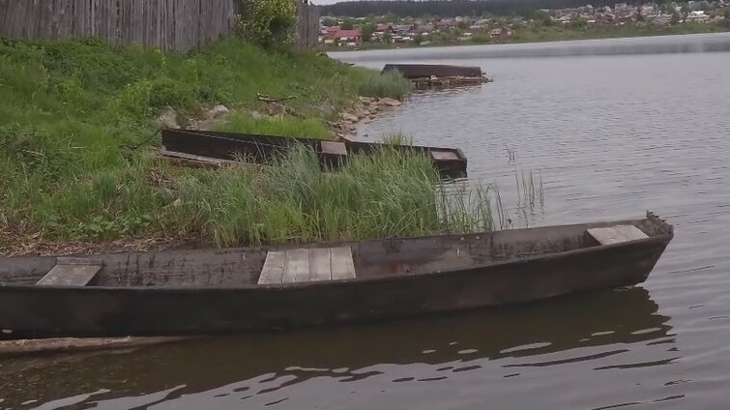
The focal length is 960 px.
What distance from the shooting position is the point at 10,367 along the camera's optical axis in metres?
8.60

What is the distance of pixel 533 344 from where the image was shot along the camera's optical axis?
27.9 ft

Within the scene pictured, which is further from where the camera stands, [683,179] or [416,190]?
[683,179]

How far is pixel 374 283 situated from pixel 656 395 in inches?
107

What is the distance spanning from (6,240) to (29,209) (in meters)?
0.67

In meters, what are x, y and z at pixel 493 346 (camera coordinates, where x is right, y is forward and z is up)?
(1.14, 8.52, -1.25)

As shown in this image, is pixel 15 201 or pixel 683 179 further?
pixel 683 179

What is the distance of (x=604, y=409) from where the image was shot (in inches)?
280

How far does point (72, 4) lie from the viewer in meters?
18.5

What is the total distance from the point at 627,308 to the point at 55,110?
9820 millimetres

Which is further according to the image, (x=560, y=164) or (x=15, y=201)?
(x=560, y=164)

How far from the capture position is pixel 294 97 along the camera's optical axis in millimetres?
24989

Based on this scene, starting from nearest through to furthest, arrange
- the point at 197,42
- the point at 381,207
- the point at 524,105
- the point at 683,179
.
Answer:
the point at 381,207
the point at 683,179
the point at 197,42
the point at 524,105

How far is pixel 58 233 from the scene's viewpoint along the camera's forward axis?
11.4 meters

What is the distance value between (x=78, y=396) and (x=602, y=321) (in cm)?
469

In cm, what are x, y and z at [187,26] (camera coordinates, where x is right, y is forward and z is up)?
(-426, 2318, 428)

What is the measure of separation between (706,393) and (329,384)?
2973mm

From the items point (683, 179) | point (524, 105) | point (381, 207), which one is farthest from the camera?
point (524, 105)

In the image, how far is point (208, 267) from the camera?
10.1 m

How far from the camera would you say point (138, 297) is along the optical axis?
8748 mm

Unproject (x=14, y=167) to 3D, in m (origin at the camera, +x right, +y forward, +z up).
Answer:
(-4.44, 12.53, 0.48)

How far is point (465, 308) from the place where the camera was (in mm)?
9169

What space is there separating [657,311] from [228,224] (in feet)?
16.1
